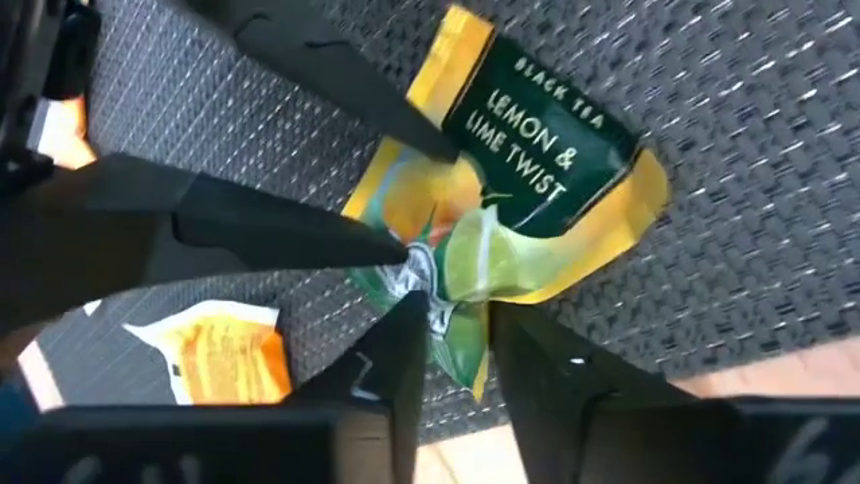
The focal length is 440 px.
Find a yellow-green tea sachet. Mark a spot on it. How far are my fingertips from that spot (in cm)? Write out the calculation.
Where the fingertips would meet: at (470, 314), depth ≈ 10.9 cm
Yellow-green tea sachet: at (512, 219), depth ≈ 10.2 cm
Forward = object depth - fingertip depth = 10.2 - 10.9 = -0.7 cm
Right of the fingertips ≈ 0.9 cm
Down from the fingertips ≈ -2.3 cm
Distance = √(forward² + right² + down²) = √((-0.7)² + 0.9² + (-2.3)²) = 2.6 cm
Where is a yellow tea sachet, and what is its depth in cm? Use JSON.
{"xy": [219, 343], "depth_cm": 17.0}
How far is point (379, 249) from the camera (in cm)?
10.8
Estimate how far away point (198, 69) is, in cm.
14.8
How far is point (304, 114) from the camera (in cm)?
12.9
